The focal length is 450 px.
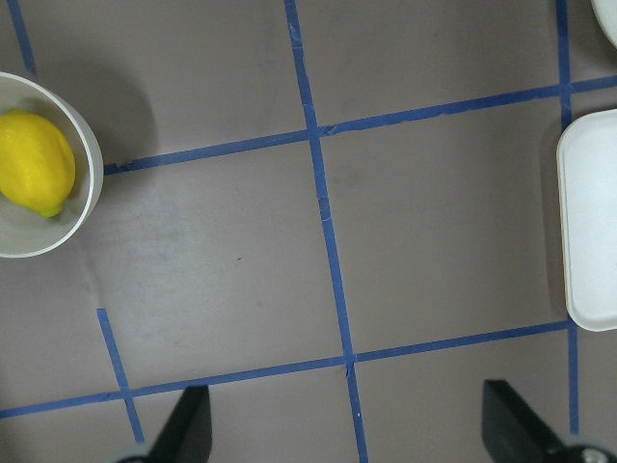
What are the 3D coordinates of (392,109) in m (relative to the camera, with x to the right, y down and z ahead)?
(0.077, -0.115, 0.416)

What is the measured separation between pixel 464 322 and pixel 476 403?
10.1cm

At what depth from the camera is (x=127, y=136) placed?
421mm

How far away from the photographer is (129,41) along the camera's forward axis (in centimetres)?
40.0

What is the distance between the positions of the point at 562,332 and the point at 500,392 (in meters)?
0.40

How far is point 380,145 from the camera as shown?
1.391 ft

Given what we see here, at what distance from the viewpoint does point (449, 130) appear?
1.382ft

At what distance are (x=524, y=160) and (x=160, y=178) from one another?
0.35 meters

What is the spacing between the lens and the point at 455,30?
399 millimetres

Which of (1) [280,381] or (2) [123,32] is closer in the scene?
(2) [123,32]

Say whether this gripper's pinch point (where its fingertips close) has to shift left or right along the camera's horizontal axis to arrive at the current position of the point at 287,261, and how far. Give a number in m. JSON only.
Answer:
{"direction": "left", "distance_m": 0.034}

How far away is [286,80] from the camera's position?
40.9cm

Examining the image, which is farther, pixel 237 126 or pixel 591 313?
pixel 591 313

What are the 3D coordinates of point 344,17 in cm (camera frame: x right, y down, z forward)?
(3.1, -19.0, 39.5)

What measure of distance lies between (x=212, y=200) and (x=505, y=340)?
340mm

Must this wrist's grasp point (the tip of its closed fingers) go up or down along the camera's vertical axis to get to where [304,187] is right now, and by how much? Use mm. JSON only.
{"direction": "up", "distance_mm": 102}

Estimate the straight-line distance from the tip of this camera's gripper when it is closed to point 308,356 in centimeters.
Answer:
32.8

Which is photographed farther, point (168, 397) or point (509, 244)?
point (168, 397)

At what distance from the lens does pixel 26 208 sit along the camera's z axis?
426 mm

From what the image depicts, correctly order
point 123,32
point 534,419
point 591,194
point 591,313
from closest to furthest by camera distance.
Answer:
point 534,419 < point 123,32 < point 591,194 < point 591,313

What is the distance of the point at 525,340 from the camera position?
477 millimetres

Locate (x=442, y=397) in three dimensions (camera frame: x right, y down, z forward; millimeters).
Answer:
(146, 182, 494)

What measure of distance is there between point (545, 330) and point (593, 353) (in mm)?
63

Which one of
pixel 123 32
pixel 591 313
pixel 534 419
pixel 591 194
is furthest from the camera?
pixel 591 313

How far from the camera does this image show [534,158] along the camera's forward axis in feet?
1.41

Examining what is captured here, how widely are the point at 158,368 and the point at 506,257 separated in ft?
1.26

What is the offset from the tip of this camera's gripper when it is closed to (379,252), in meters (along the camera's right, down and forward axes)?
(0.058, -0.038, 0.291)
